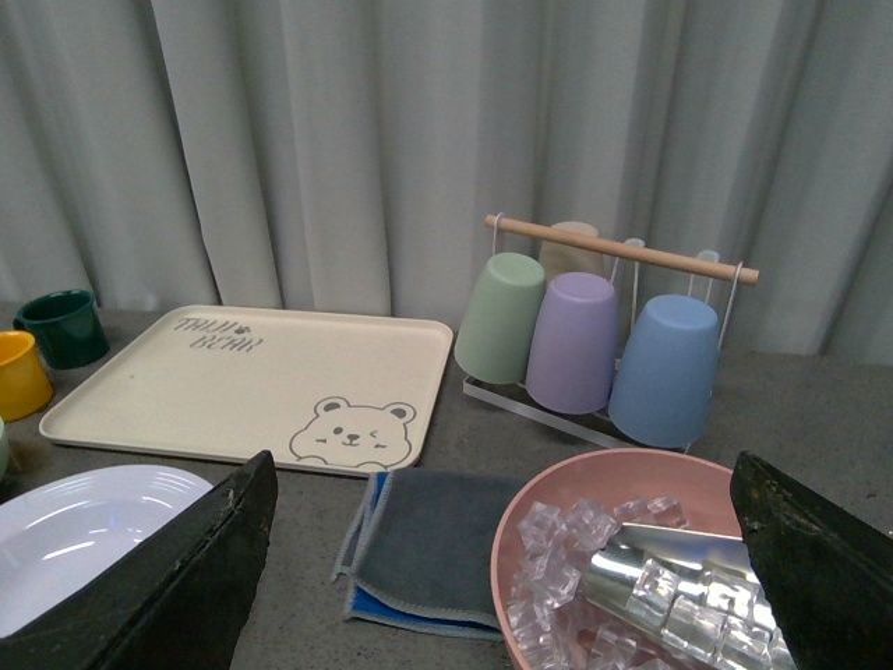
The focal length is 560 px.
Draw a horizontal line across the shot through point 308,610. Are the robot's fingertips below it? No.
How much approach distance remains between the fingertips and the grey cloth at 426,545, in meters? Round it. The approach-axis offset between the TCP and the grey cloth at 426,545 is 0.21 meters.
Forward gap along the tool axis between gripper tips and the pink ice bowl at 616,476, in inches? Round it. Along where the gripper points, the separation between its tips and the pink ice bowl at 616,476 is 8 inches.
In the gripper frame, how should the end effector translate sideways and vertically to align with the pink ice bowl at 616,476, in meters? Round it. Aligning the claw with the pink ice bowl at 616,476 in gripper coordinates takes 0.11 meters to the right and 0.20 meters down.
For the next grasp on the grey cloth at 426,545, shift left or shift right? With respect to the fingers, the grey cloth at 426,545 is located on the left.
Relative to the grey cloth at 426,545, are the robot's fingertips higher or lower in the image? The robot's fingertips are higher in the image.
